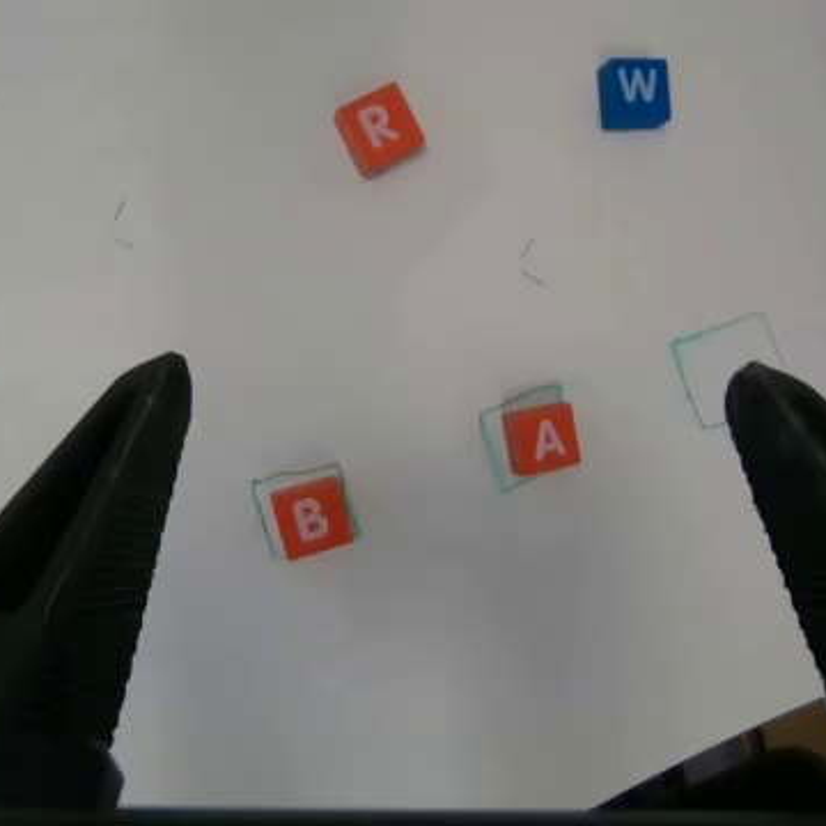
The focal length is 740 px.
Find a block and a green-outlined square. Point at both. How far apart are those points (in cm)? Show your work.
Block: at (379, 129), depth ≈ 32.2 cm
Green-outlined square: at (262, 485), depth ≈ 33.0 cm
Gap across the image ≈ 16.4 cm
Depth gap = 33.0 - 32.2 = 0.8 cm
Total distance = √(gap across the image² + depth gap²) = √(16.4² + 0.8²) = 16.4 cm
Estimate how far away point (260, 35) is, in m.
0.326
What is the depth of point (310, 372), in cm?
33.4
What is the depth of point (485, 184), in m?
0.350
